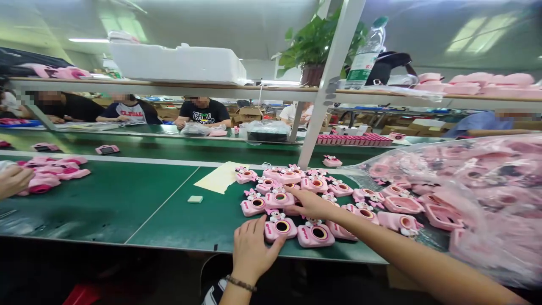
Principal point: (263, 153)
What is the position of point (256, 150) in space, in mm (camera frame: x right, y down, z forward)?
(-59, -27, 1059)

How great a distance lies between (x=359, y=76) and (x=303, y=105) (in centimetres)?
44.9

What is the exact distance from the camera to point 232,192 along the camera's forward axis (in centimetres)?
52.3

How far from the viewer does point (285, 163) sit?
102.7 centimetres

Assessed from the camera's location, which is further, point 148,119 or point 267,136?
point 148,119

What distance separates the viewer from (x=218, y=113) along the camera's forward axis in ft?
4.940

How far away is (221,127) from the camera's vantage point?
1196 mm

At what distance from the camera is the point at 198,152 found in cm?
129.6

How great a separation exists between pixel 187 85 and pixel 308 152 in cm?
58.7

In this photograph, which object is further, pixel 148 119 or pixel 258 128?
pixel 148 119

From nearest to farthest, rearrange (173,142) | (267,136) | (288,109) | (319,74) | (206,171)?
(319,74), (206,171), (267,136), (173,142), (288,109)

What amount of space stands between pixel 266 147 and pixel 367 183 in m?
0.660

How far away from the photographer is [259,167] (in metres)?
0.699

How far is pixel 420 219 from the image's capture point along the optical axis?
45.8cm

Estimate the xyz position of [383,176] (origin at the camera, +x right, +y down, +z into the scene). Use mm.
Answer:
(566, 145, 627)

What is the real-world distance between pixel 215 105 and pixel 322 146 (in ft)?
4.066

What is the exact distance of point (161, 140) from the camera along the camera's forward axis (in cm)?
138.6

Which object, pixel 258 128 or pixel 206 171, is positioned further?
pixel 258 128

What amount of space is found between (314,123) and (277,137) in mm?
523

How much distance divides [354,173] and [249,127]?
827mm

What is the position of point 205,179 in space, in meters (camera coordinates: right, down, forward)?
(-0.257, 0.156, 0.578)

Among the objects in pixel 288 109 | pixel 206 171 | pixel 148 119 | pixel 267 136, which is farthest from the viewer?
pixel 148 119

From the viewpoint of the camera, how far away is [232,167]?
0.650 m
